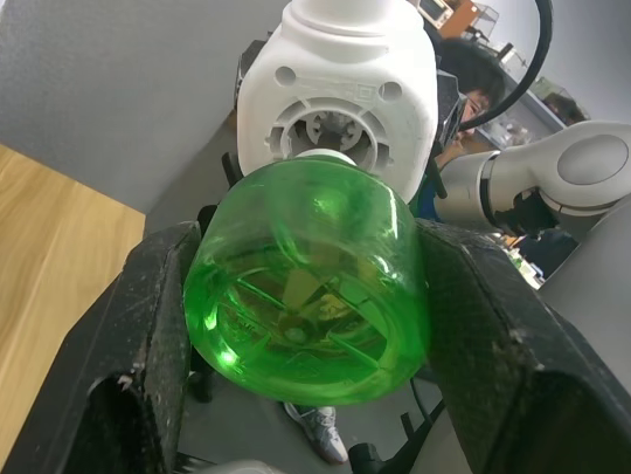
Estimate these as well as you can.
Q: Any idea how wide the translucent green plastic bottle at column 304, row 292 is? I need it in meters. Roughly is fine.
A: 0.04 m
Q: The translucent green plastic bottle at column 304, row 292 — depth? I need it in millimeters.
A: 79 mm
